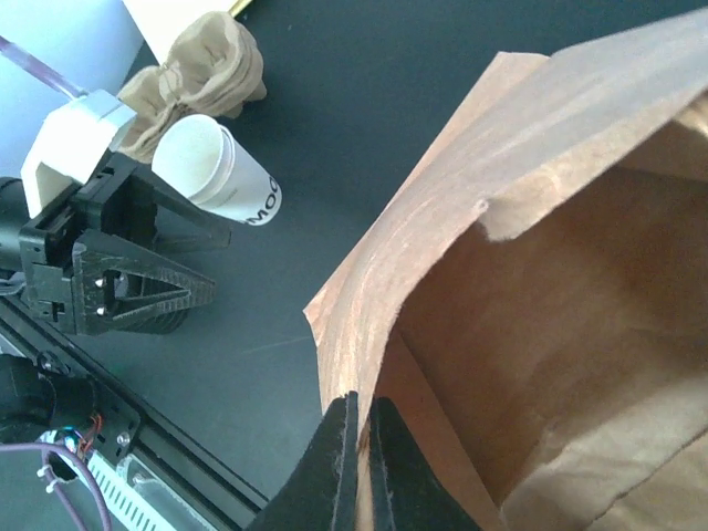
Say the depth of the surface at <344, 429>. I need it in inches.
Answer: 3.0 in
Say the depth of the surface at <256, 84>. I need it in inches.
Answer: 20.3 in
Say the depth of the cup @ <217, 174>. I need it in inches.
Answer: 15.8 in
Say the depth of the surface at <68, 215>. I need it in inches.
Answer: 10.0 in
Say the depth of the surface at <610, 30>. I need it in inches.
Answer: 16.1 in
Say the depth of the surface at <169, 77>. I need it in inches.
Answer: 20.5 in
